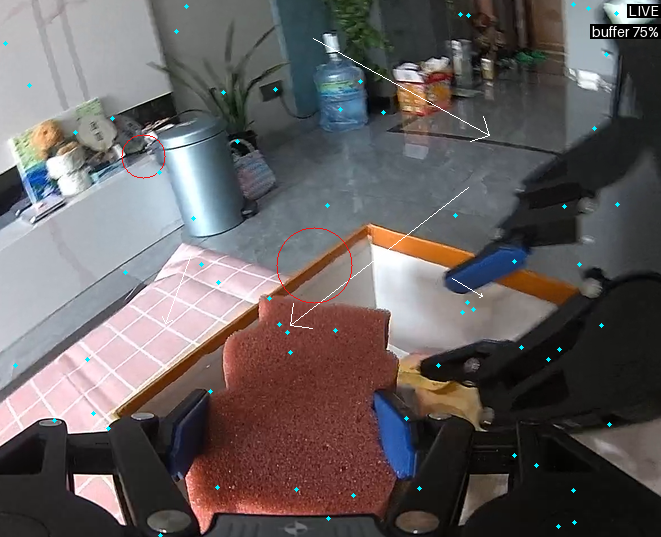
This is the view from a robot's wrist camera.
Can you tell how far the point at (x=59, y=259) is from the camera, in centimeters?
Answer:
120 cm
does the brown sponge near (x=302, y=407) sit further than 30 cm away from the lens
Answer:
no
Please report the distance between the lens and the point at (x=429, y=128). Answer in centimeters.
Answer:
221 cm
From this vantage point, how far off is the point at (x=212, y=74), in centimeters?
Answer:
179 cm
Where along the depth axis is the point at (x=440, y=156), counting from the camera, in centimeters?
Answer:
185 cm
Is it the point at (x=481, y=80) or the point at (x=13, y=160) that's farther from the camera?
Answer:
the point at (x=481, y=80)
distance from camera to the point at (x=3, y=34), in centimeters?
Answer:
100 cm
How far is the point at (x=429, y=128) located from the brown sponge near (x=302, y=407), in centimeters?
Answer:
231 cm
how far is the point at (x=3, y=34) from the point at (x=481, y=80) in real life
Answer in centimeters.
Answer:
344 cm
